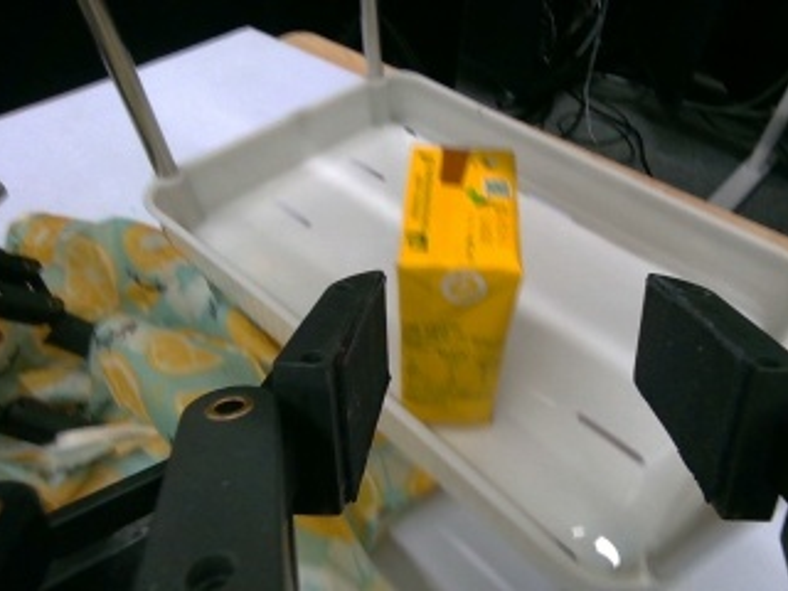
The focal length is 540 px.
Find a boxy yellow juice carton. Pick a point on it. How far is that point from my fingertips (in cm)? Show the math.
Where the fingertips would meet: at (509, 326), depth ~ 11.2 cm
Boxy yellow juice carton: at (459, 252), depth ~ 17.2 cm
Ahead = object depth - fingertip depth = 17.2 - 11.2 = 6.0 cm
Right of the fingertips ~ -1.1 cm
Down from the fingertips ~ -2.0 cm
Total distance = sqrt(ahead**2 + right**2 + down**2) = sqrt(6.0**2 + (-1.1)**2 + (-2.0)**2) = 6.4 cm
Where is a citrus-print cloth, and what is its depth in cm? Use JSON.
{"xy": [178, 345], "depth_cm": 22.2}
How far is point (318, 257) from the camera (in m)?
0.32
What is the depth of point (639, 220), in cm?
32.6
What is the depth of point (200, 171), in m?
0.32
